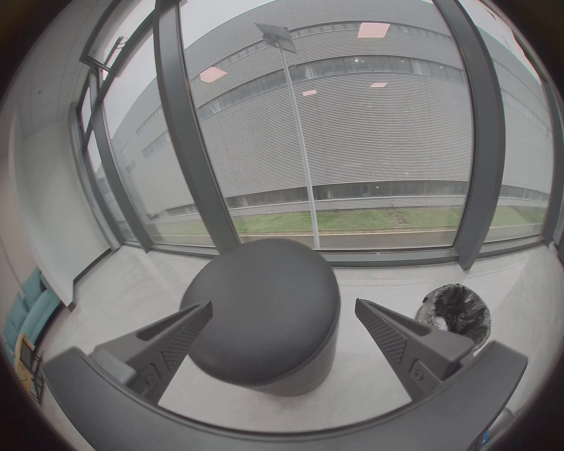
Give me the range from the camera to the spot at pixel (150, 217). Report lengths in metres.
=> 1.25 m
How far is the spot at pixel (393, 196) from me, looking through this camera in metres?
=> 0.62 m
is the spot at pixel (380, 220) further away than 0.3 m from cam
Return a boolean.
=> True
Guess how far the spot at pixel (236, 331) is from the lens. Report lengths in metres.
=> 0.19 m
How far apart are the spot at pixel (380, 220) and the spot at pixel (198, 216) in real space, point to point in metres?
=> 1.17 m
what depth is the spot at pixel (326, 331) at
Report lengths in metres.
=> 0.18 m
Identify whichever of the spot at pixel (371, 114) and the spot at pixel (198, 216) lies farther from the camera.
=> The spot at pixel (198, 216)
